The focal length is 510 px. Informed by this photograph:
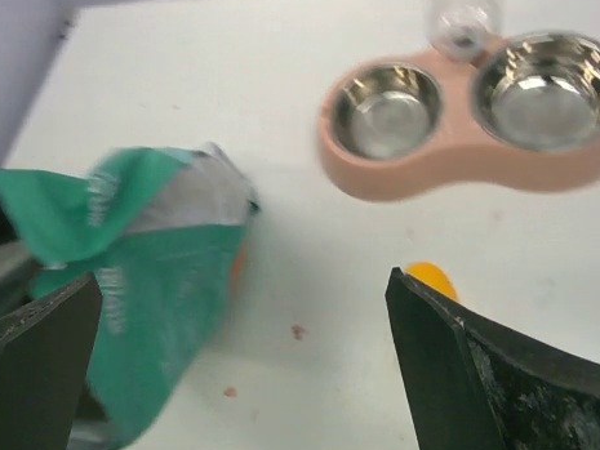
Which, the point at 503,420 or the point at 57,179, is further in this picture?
the point at 57,179

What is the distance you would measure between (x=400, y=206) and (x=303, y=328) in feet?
0.53

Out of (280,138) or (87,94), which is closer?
(280,138)

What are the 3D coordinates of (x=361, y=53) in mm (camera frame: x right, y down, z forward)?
(77, -215, 638)

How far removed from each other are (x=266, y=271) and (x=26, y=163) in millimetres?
452

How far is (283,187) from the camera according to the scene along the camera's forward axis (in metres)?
0.59

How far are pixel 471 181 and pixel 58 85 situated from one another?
0.66 m

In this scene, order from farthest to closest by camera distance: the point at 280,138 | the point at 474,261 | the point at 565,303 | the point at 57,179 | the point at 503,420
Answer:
1. the point at 280,138
2. the point at 474,261
3. the point at 565,303
4. the point at 57,179
5. the point at 503,420

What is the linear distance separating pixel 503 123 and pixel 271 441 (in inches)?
14.83

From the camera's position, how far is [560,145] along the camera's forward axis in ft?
1.56

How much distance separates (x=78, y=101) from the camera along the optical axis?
76.7cm

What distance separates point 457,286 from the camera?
49.3cm

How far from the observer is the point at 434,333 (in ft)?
0.37

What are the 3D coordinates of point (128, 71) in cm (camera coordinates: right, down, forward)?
(-26.4, -23.6, 75.8)

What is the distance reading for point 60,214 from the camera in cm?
23.7

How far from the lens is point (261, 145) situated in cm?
62.9

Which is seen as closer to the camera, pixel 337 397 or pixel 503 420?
pixel 503 420

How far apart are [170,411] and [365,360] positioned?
0.700 ft

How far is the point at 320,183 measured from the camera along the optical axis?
1.909ft

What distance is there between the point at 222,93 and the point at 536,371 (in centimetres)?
64.9

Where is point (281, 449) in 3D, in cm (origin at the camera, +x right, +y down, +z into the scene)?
(-1.8, 21.3, 48.1)

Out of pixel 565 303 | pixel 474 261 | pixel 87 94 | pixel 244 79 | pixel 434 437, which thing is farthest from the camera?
pixel 87 94

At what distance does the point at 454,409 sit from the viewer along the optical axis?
102 mm
